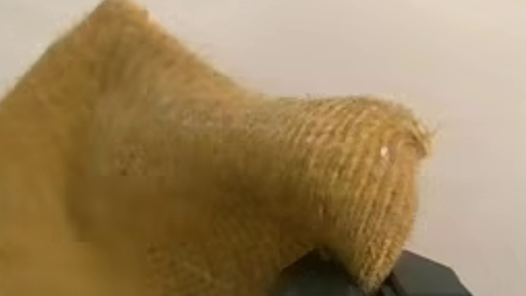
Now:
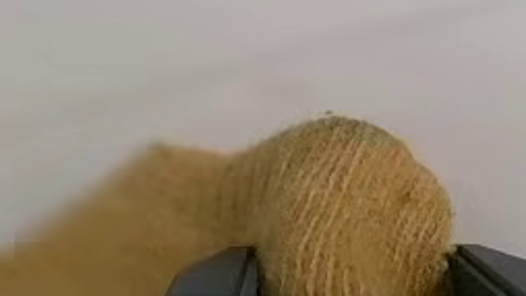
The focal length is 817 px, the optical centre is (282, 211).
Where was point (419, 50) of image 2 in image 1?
[202, 5]
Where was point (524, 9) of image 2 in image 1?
out of view
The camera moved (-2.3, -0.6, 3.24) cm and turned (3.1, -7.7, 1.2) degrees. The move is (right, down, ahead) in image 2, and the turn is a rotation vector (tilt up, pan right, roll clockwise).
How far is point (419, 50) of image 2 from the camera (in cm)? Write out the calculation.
Match in image 1: (202, 5)
Lens distortion: small
With the camera's turn undone = (202, 5) rotated by (-3.1, 7.7, -1.2) degrees = (309, 53)
Parallax in x = 309 - 419 = -110 px
Pixels from centre = 309 - 282 = 27 px
Depth = (focal length · move right - pixels from centre · move ahead) / parallax = (817 · (-2.3) - 27 · 3.24) / (-110) = (-1879.1 - 87.48) / (-110) = -1966.58 / (-110) = 17.9 cm
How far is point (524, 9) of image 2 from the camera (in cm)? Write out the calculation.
Match in image 1: out of view, so can't triangulate
Depth ≈ 19.0 cm
